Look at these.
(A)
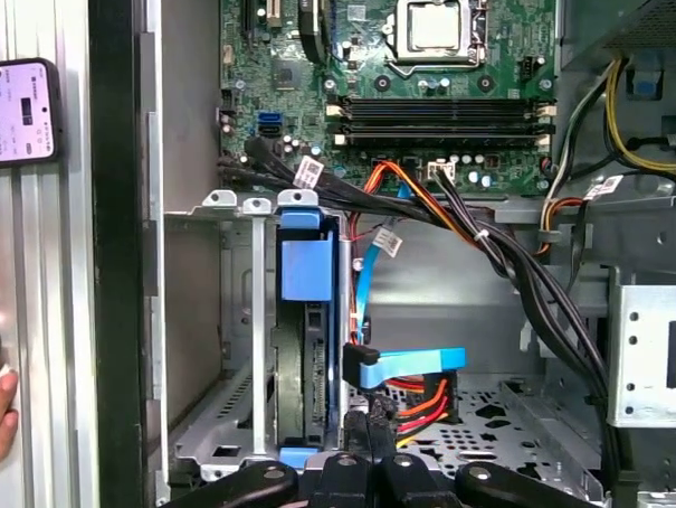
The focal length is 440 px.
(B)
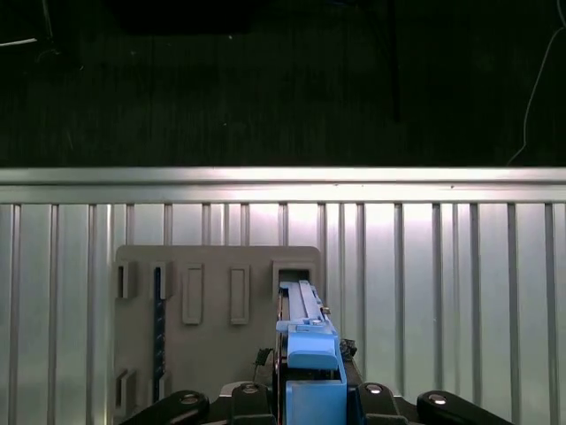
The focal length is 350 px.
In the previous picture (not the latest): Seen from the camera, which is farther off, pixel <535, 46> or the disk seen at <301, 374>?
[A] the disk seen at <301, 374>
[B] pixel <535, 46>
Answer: [B]
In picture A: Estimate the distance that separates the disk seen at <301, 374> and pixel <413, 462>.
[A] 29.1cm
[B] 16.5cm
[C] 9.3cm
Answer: [C]
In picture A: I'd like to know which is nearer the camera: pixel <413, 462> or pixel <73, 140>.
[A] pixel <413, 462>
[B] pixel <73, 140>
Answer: [A]
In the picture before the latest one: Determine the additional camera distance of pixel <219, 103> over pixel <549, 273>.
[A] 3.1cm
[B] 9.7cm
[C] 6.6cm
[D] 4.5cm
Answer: [C]
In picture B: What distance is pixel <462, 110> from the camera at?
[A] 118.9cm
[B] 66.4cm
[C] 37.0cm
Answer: [A]
